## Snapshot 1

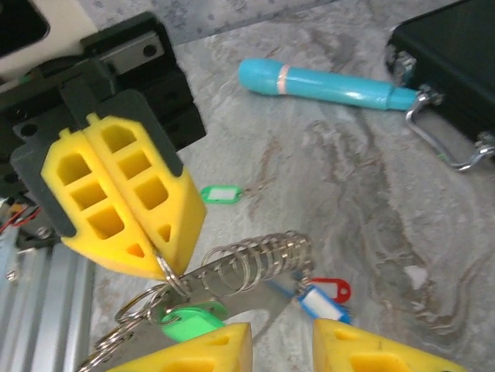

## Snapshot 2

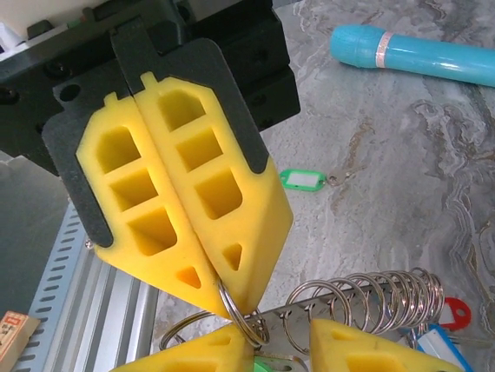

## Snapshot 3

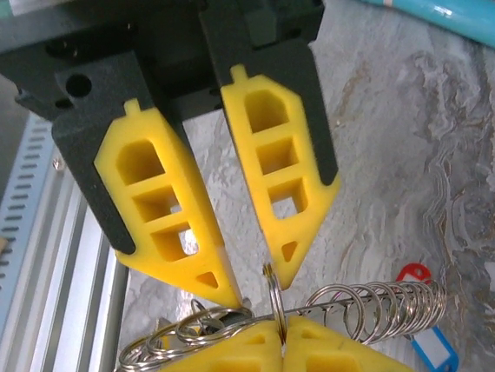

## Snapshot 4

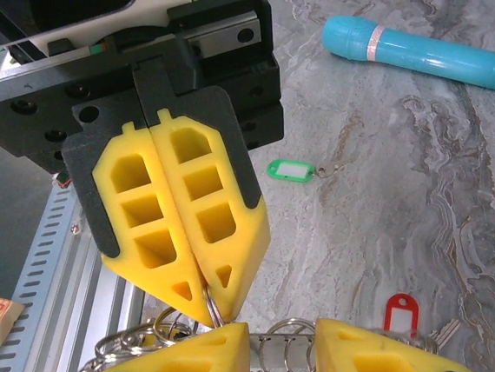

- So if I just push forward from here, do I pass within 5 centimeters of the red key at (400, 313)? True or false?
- false
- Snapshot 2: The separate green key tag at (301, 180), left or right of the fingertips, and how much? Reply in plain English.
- Best guess: 2.1 centimeters to the right.
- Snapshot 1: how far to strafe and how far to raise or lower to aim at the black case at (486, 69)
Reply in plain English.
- That's 20.8 centimeters to the right and 5.4 centimeters up.
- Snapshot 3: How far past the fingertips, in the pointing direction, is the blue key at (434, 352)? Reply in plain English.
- 9.5 centimeters more.
